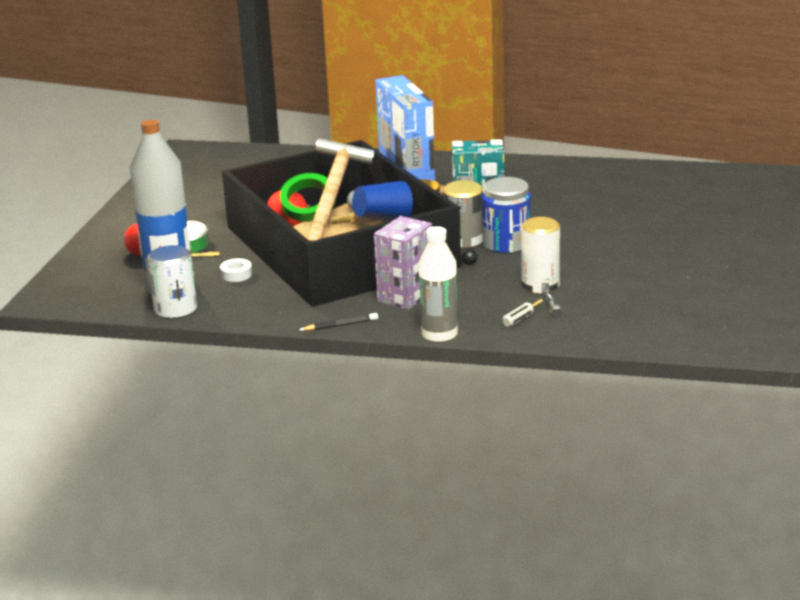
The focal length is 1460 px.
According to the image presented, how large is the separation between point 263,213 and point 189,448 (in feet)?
4.29

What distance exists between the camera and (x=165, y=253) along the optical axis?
2.50m

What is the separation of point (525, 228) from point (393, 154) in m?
0.48

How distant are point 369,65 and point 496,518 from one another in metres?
1.74

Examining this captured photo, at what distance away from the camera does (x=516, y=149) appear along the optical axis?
18.349 ft

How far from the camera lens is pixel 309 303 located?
100.17 inches

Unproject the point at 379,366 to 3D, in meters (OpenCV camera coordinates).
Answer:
(-0.058, 0.189, 4.139)

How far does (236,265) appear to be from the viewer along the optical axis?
2.68 metres

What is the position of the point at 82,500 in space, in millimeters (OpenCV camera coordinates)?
(-785, 496, 3604)

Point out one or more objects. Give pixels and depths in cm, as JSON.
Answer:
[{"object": "can", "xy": [468, 210], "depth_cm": 268.9}, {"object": "jar", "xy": [504, 214], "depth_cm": 265.8}]

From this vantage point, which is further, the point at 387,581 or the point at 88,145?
the point at 88,145

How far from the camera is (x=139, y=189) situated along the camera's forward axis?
8.259 ft

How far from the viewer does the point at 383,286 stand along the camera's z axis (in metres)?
2.53

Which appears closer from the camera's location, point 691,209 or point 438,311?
point 438,311

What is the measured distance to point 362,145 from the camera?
289.8cm

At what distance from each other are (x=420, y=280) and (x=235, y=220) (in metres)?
0.56

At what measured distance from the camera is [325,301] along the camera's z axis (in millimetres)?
2548

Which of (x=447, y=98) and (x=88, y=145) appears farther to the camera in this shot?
(x=88, y=145)
